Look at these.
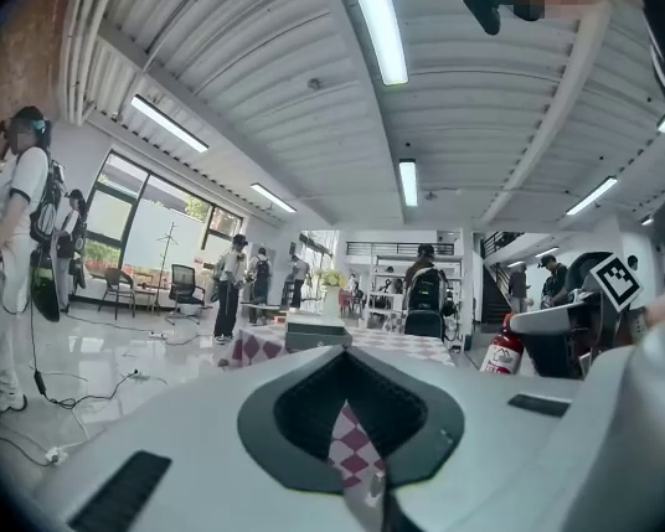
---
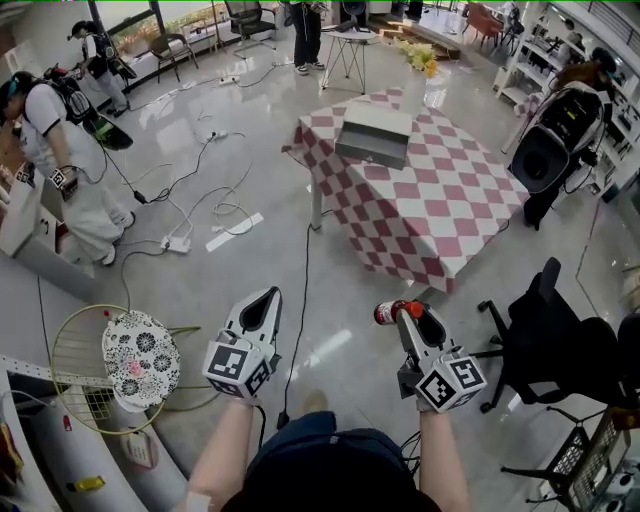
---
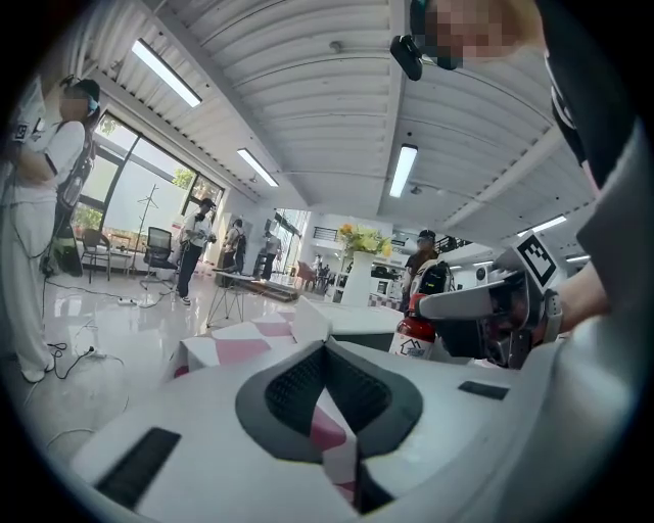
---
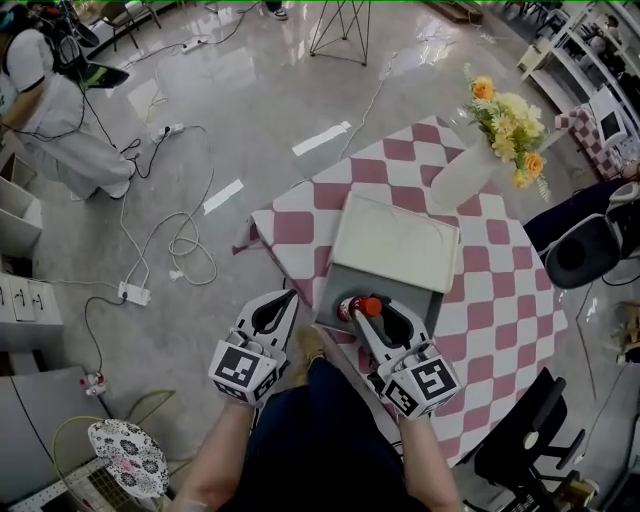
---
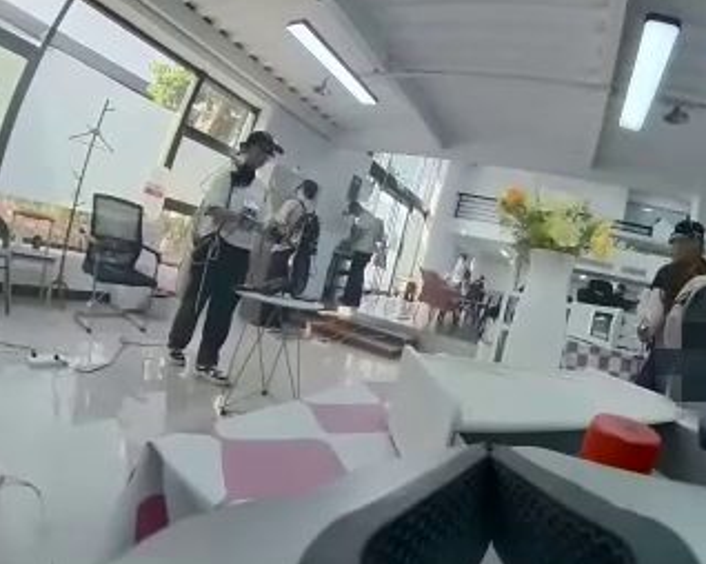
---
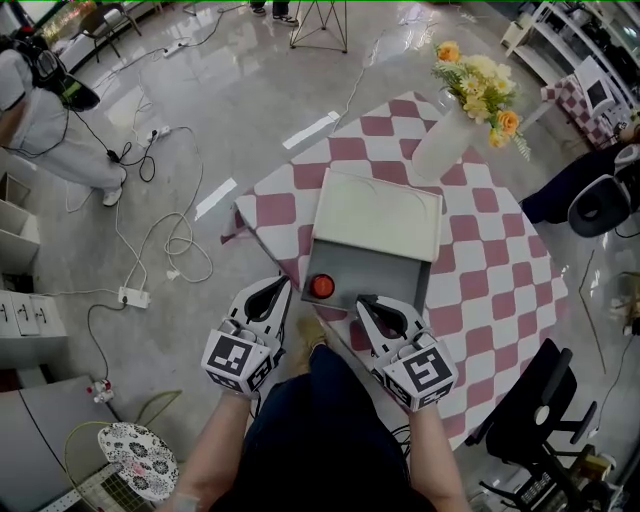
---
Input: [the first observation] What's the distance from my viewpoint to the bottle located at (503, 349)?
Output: around 0.17m
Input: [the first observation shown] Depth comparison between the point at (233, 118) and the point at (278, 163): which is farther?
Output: the point at (278, 163)
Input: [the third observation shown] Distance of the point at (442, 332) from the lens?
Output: around 0.14m
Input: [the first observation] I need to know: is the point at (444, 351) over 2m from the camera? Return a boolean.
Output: false
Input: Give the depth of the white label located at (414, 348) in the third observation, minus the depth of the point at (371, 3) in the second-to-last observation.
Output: -2.19m
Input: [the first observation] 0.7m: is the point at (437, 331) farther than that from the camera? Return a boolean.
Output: true
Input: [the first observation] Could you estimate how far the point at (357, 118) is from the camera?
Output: around 1.80m
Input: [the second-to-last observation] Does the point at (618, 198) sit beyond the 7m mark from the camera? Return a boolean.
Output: false
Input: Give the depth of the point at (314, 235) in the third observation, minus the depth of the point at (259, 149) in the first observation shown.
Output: 2.47m
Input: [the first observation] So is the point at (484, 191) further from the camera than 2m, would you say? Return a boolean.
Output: true
